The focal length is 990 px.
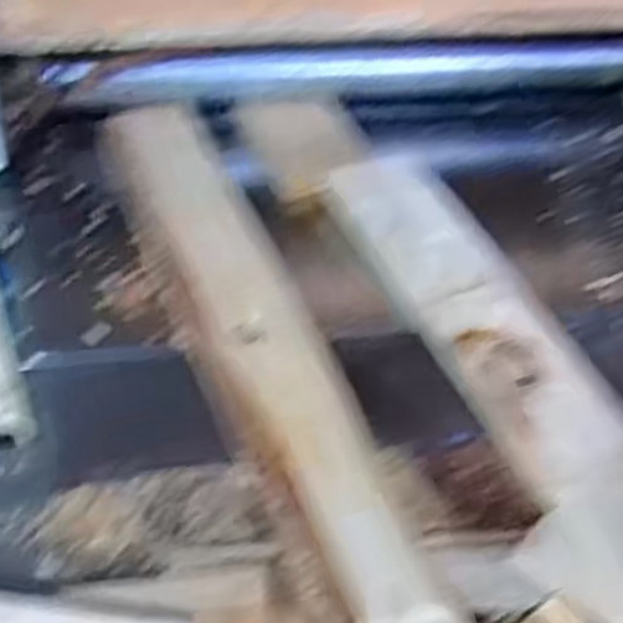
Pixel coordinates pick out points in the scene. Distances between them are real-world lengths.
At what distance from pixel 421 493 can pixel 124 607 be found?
10.50 inches

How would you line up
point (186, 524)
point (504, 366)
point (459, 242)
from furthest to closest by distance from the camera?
point (186, 524) > point (459, 242) > point (504, 366)

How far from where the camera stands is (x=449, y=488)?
87.2cm

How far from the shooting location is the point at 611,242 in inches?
27.78

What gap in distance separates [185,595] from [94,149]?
0.336 m

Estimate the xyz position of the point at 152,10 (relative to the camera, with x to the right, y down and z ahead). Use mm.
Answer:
(-107, -201, 685)

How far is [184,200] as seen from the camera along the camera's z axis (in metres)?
0.687

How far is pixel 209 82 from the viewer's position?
2.462 ft

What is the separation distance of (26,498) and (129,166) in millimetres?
308

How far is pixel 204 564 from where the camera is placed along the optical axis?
0.776 m

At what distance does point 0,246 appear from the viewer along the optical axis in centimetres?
70.6

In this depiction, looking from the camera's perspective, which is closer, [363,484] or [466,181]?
[363,484]

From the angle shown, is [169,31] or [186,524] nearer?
[169,31]

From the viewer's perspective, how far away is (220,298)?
0.616 meters

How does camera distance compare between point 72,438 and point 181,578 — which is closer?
point 72,438

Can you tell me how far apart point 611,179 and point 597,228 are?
0.203 feet

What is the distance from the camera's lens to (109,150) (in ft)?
2.411

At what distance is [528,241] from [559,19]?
0.522 feet

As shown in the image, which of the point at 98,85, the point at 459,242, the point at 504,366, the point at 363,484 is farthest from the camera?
the point at 98,85

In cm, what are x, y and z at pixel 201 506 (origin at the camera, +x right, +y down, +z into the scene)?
(-9.2, 16.4, 82.2)

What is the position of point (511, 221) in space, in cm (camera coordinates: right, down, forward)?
(14.4, -6.4, 71.5)

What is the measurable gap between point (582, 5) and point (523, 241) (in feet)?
0.555

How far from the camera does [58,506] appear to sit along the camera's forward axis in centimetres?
82.9
